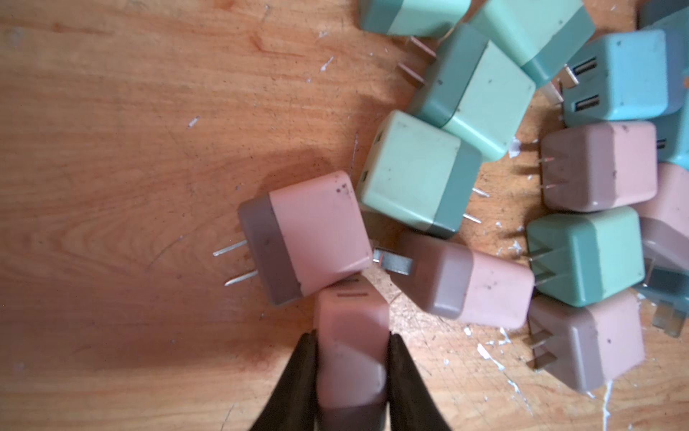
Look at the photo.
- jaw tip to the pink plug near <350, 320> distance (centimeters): 2.7
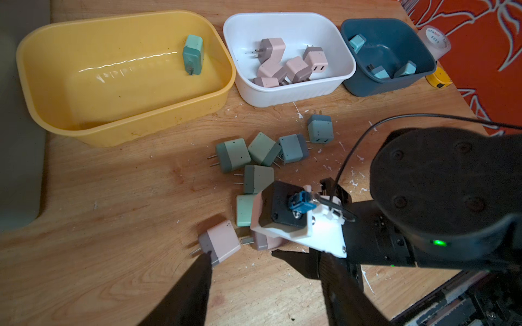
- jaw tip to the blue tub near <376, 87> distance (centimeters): 41.3
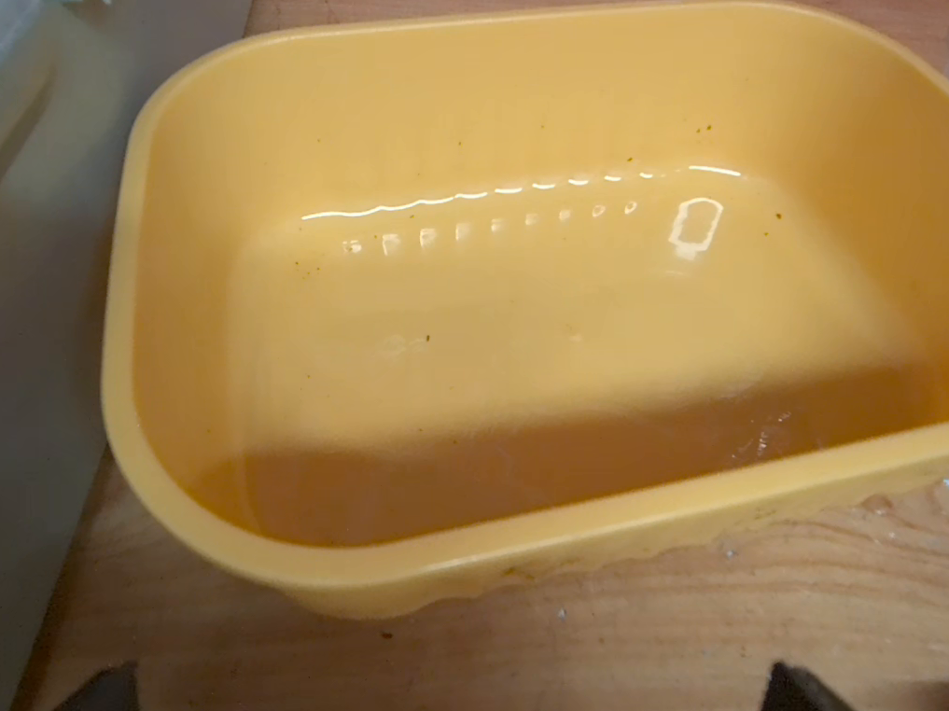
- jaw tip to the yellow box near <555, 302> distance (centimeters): 14.7
